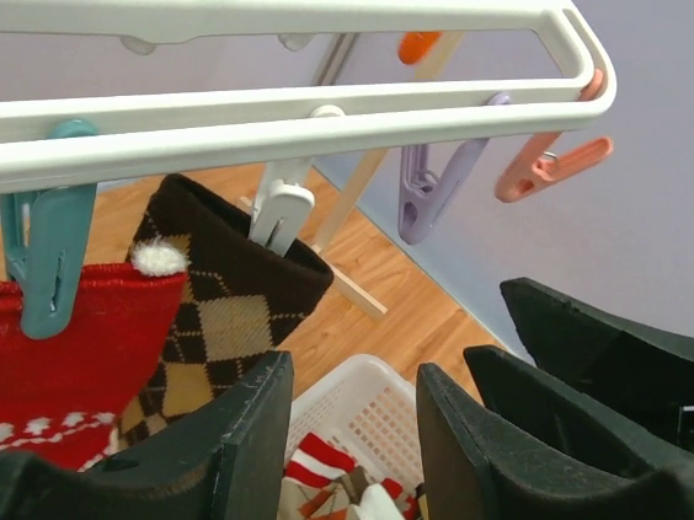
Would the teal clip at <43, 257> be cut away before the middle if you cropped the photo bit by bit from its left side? yes
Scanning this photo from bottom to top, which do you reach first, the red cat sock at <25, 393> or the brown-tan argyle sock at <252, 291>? the red cat sock
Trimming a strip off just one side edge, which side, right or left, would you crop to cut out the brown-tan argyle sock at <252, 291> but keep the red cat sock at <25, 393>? right
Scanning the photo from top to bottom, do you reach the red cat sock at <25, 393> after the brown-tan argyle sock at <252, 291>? yes
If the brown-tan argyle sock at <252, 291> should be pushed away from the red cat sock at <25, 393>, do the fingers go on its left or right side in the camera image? left
